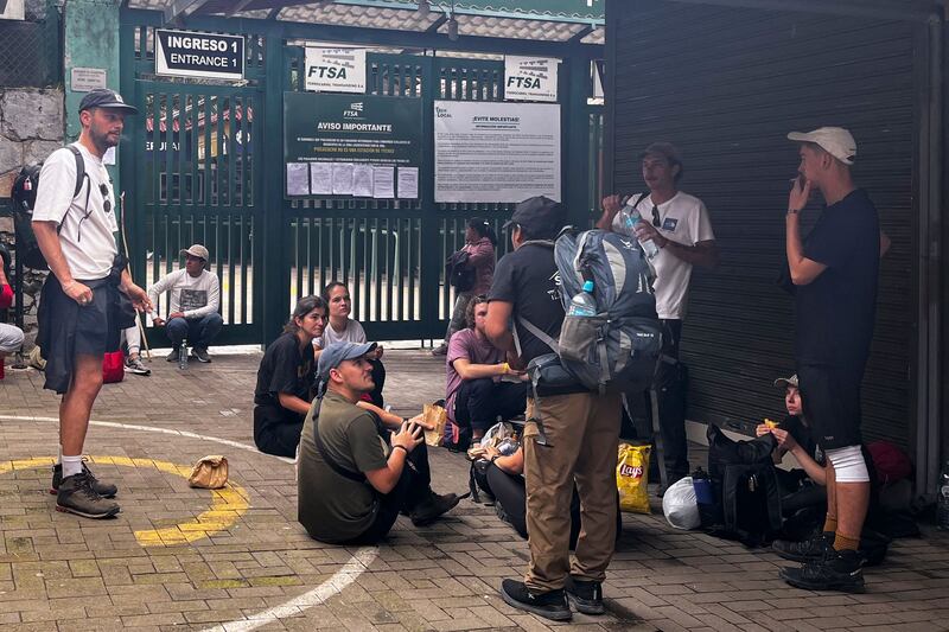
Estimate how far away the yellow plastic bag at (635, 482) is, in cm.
757.0
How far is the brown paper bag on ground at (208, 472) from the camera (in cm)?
778.5
